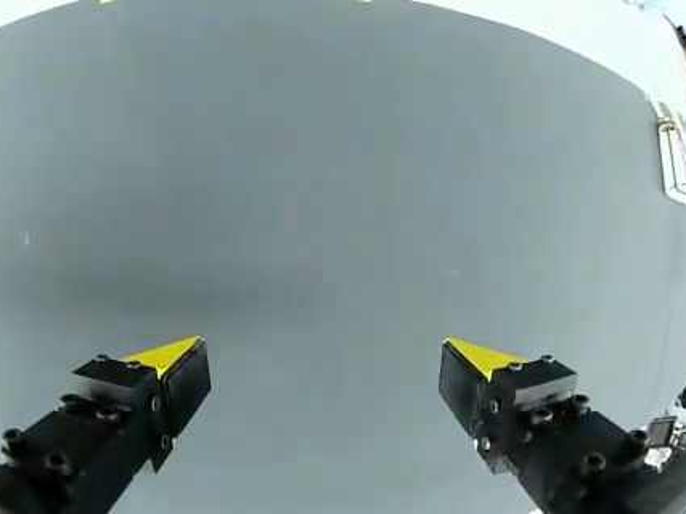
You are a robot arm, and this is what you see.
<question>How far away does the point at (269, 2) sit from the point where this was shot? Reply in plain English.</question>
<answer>Depth: 9.9 in.</answer>
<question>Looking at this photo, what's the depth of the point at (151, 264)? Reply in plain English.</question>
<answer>9.6 in, roughly.</answer>
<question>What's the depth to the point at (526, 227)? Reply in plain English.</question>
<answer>Its depth is about 12.5 in.</answer>
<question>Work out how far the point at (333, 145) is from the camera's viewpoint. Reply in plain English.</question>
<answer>I'd estimate 10.7 in.</answer>
